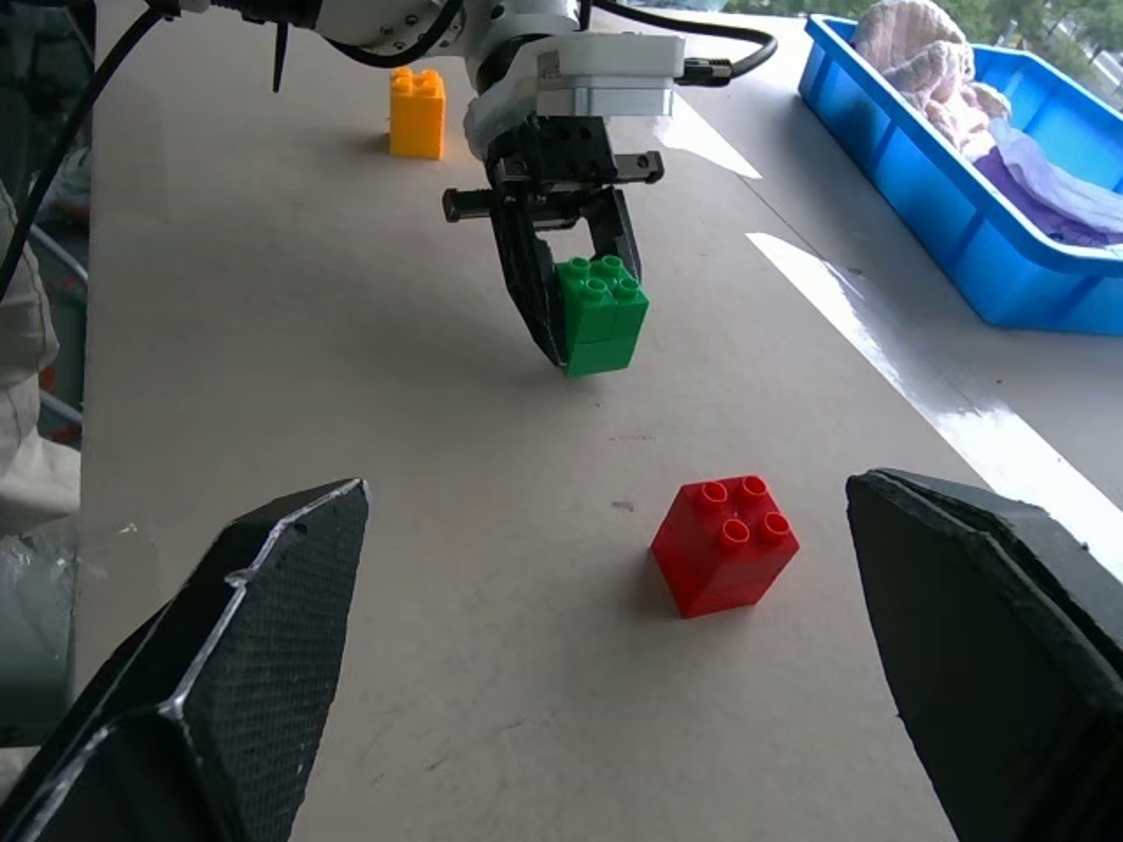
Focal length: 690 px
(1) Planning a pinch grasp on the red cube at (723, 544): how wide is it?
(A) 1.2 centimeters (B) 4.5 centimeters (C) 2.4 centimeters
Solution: B
